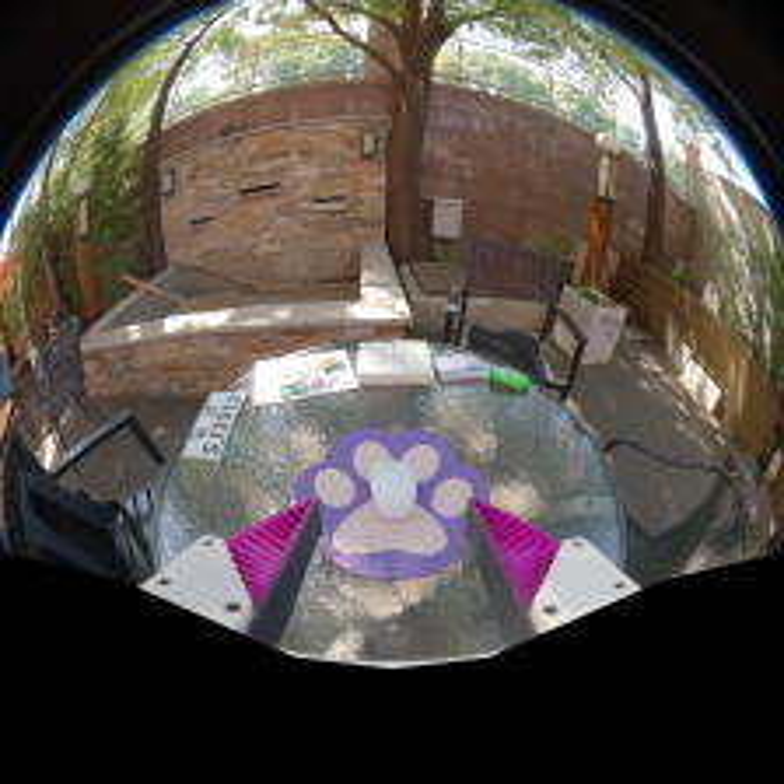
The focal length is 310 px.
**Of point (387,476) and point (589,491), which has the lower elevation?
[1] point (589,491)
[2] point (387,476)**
[1] point (589,491)

